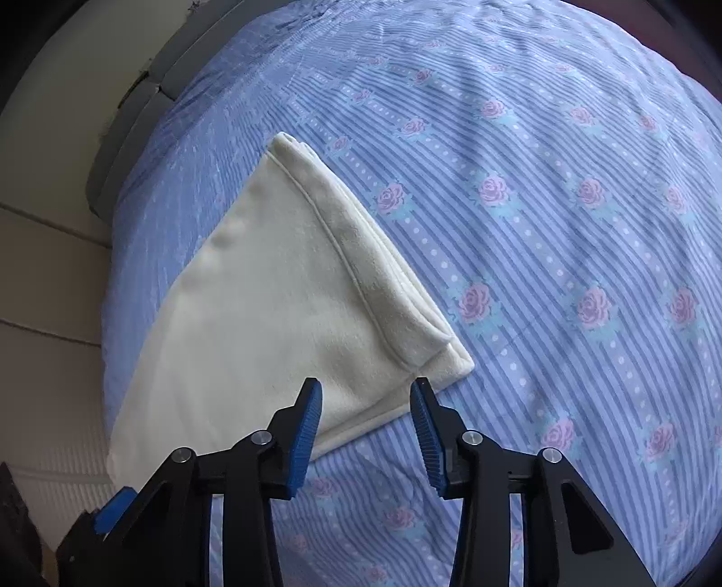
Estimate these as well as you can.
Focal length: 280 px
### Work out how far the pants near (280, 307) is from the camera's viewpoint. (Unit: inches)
7.4 in

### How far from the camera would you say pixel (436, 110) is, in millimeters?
165 mm

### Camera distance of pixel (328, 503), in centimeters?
15.0 cm

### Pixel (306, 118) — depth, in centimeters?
24.0 cm

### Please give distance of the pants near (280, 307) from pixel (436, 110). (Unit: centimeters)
18.8 cm

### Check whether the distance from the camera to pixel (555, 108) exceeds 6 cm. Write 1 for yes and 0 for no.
1

